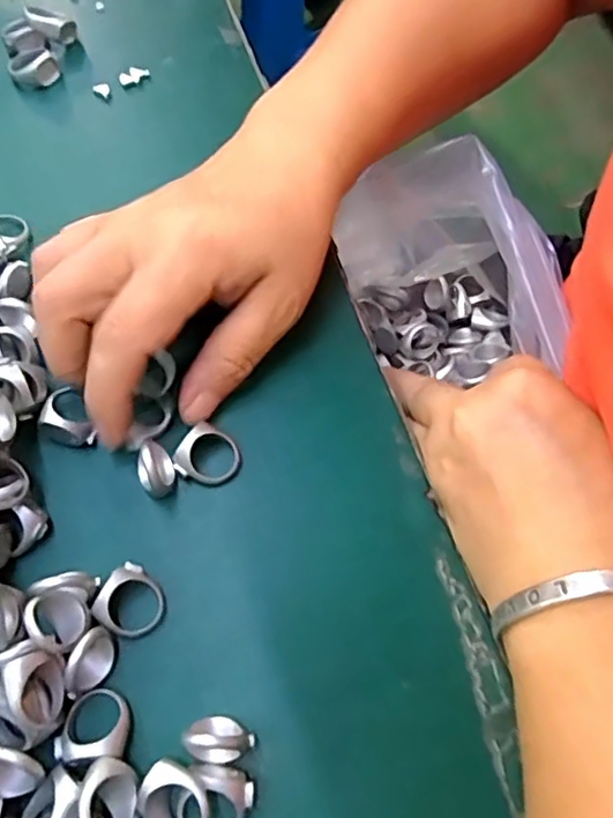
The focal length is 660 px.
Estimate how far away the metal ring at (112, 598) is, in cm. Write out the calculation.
Edge pixels: (151, 576), (110, 631)
True size ≈ 2.3 cm
Size in pixels = √((151 − 110)² + (631 − 576)²) = 69 px
Distance from the camera = focal length × true size ÷ size in pixels = 660 × 2.3 ÷ 69 = 22.0 cm
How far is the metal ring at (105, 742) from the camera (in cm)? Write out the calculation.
Edge pixels: (55, 739), (128, 739)
True size ≈ 2.3 cm
Size in pixels = 128 − 55 = 73 px
Distance from the camera = focal length × true size ÷ size in pixels = 660 × 2.3 ÷ 73 = 20.8 cm
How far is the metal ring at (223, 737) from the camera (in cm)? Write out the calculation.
Edge pixels: (182, 740), (255, 740)
True size ≈ 2.3 cm
Size in pixels = 255 − 182 = 73 px
Distance from the camera = focal length × true size ÷ size in pixels = 660 × 2.3 ÷ 73 = 20.8 cm
